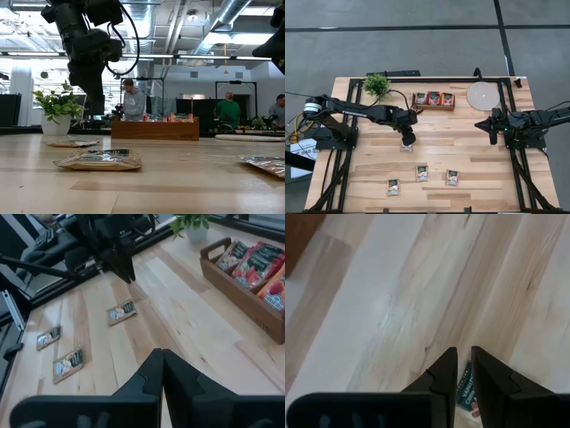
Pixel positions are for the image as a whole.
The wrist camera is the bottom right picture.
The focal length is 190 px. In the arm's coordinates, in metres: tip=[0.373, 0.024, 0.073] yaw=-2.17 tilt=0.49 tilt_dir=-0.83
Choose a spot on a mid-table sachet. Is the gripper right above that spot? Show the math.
Mid-table sachet: pixel (466, 390)
Spot straight below the gripper: (449, 352)
Offset right in the picture ≈ 0.016 m
Offset up in the picture ≈ -0.035 m
Picture right, in the arm's axes = (cos(yaw), sin(yaw)) = (cos(-2.17), sin(-2.17)) = (-0.564, -0.826)
Picture up, in the arm's axes = (-sin(yaw), cos(yaw)) = (0.826, -0.564)
Move = offset right × picture right + offset up × picture up = 0.016 × (-0.564, -0.826) + (-0.035) × (0.826, -0.564) = (-0.038, 0.007) m
New position = tip + move = (0.373, 0.024) + (-0.038, 0.007) = (0.335, 0.031) m
Length of the move = √((-0.038)² + 0.007²) = 0.039 m
Lined up (within 0.02 m)? 0.039 ≥ 0.02, so no
